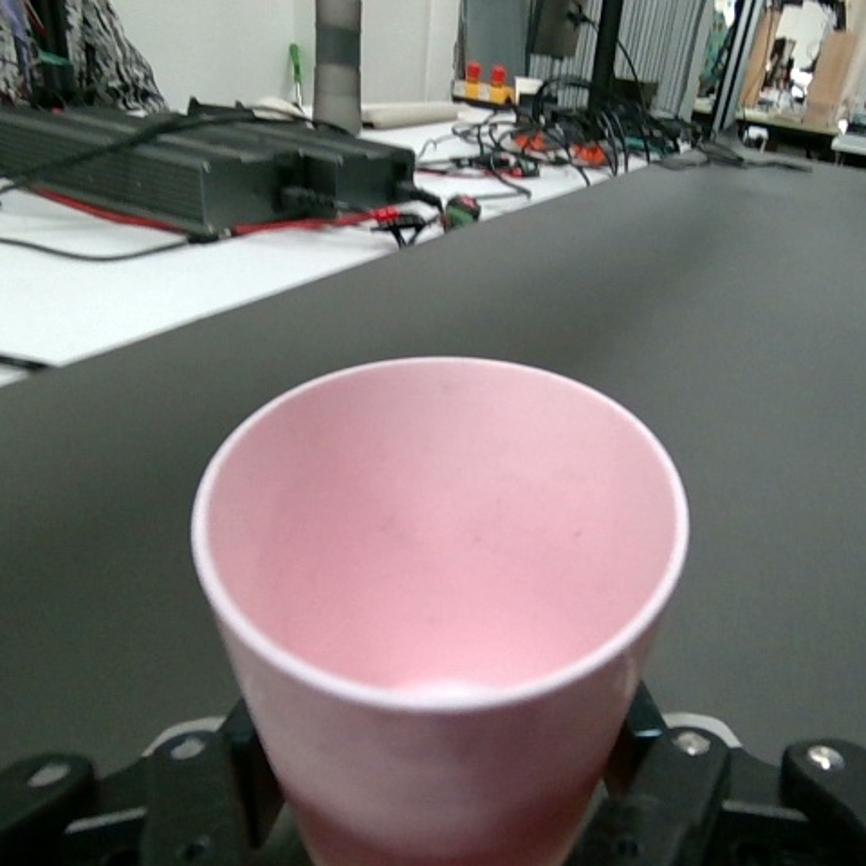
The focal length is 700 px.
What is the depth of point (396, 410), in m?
0.129
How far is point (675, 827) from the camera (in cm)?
8.6
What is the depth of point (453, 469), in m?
0.138
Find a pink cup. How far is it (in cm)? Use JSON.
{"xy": [439, 542], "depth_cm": 14.6}
